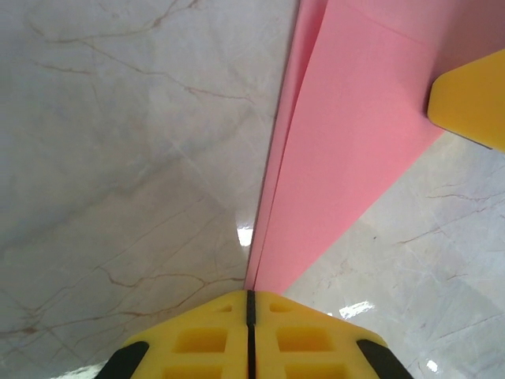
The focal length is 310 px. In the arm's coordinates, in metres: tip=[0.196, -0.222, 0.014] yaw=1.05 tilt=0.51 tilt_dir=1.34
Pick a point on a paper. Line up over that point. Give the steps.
Paper: at (347, 150)
Spot straight below the gripper: (247, 303)
Gap right in the picture ~ 0.033 m
Gap up in the picture ~ 0.044 m
Picture right, in the arm's axes = (cos(yaw), sin(yaw)) = (cos(1.05), sin(1.05)) = (0.498, 0.867)
Picture up, in the arm's axes = (-sin(yaw), cos(yaw)) = (-0.867, 0.498)
Move = gap right * picture right + gap up * picture up = 0.033 * (0.498, 0.867) + 0.044 * (-0.867, 0.498) = (-0.022, 0.051) m
New position = tip + move = (0.196, -0.222) + (-0.022, 0.051) = (0.174, -0.171) m
Length of the move = sqrt((-0.022)**2 + 0.051**2) = 0.056 m
Lined up already (within 0.02 m)? 0.056 >= 0.02, so no
